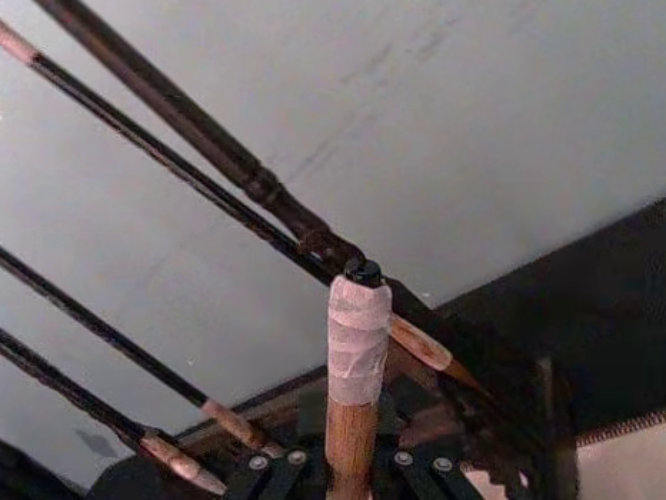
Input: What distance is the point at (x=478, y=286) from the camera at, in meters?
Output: 0.439m
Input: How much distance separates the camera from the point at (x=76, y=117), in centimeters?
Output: 42.4cm
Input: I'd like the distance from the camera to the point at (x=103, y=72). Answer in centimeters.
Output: 38.8cm
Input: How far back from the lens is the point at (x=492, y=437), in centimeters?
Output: 24.6cm
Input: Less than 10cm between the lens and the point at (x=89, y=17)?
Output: nope
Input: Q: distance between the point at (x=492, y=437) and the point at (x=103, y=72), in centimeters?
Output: 34.1cm
